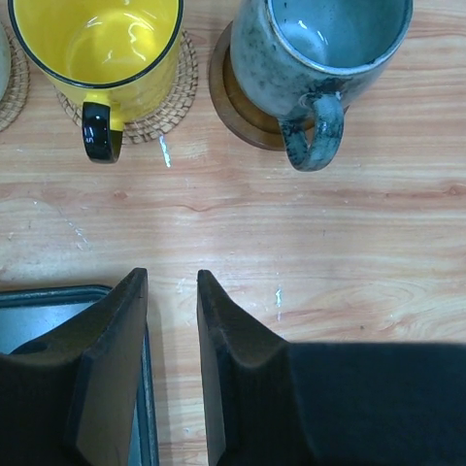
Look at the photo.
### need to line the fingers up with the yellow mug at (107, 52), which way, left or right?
Left

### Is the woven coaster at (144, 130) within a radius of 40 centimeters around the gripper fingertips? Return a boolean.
True

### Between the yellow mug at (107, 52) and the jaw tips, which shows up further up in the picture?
The yellow mug at (107, 52)

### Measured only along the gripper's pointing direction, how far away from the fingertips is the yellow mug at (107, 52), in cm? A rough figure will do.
19 centimeters

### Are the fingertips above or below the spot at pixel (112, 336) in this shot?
Above

